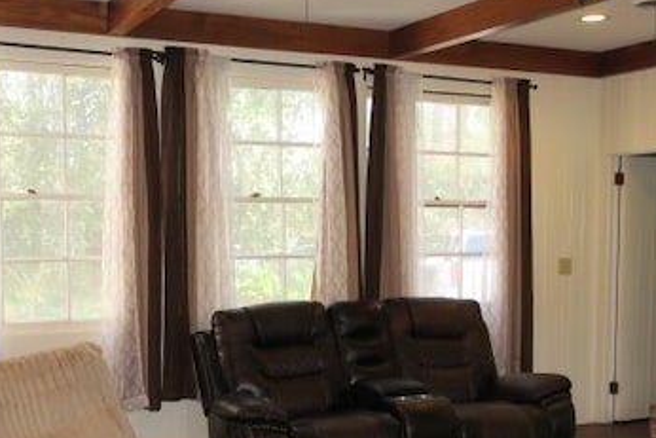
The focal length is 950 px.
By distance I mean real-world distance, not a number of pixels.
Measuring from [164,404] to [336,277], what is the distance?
125cm

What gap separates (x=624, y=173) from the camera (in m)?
6.73

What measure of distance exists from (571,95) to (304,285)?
241 centimetres

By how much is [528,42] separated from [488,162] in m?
0.81

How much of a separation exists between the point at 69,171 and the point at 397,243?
1.99 metres

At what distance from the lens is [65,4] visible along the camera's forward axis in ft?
16.5

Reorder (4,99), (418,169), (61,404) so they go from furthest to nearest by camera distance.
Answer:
(418,169)
(4,99)
(61,404)

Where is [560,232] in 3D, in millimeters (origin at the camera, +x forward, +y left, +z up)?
(6583, -1605, -95)

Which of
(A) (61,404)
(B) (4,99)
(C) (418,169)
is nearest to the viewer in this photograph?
(A) (61,404)

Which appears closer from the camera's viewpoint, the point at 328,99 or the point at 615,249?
the point at 328,99

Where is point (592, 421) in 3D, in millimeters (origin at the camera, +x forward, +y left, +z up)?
(6685, -1882, -1443)

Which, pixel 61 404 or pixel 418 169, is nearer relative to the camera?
pixel 61 404

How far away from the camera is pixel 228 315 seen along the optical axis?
493 centimetres

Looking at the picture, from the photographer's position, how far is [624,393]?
22.1 feet

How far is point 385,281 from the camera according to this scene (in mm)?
5783

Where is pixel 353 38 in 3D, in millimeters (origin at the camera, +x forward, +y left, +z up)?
(5797, -153, 1080)

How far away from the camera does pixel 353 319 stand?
5308 mm

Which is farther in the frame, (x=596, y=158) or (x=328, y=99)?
(x=596, y=158)

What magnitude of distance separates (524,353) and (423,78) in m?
1.89

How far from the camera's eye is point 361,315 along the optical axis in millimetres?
5334

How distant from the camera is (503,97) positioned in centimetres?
626

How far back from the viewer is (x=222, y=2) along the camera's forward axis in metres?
5.15

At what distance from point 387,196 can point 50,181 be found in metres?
1.98
